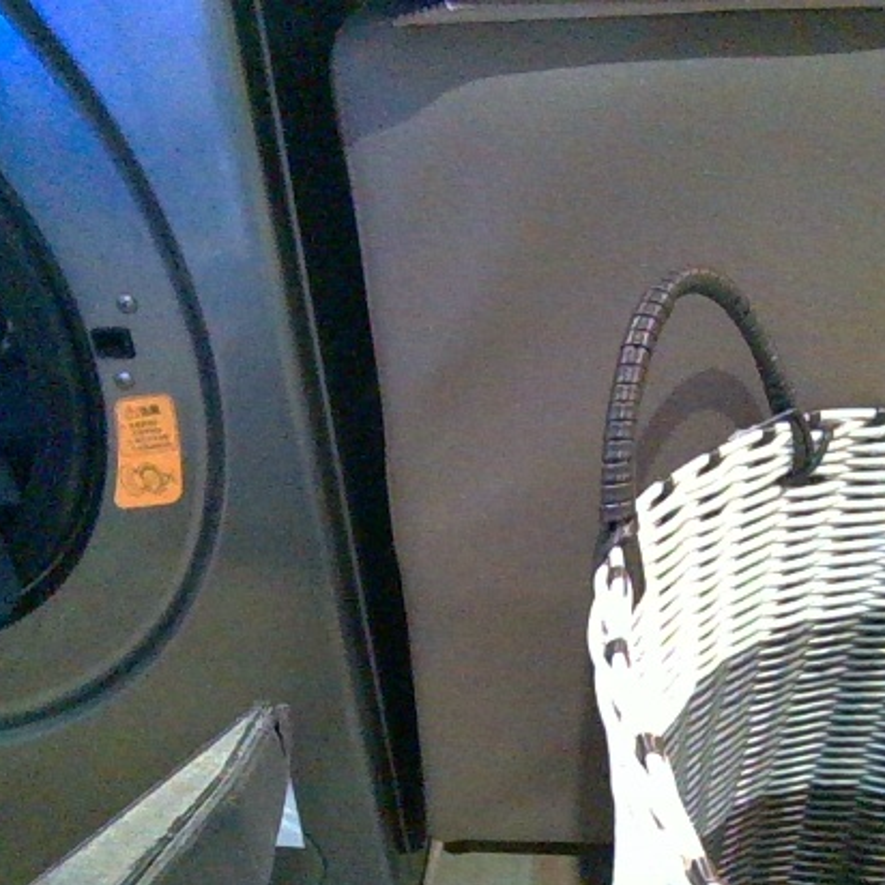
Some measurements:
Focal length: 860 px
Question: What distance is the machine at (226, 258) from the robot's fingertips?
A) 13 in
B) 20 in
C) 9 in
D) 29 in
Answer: A)

